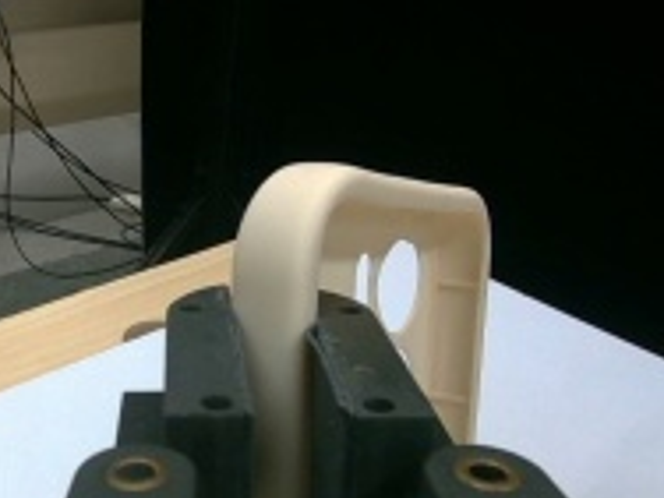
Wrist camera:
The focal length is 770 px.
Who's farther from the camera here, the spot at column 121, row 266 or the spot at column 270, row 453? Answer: The spot at column 121, row 266
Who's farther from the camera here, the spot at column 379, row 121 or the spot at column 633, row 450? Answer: The spot at column 379, row 121
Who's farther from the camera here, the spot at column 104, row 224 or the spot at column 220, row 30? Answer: The spot at column 104, row 224
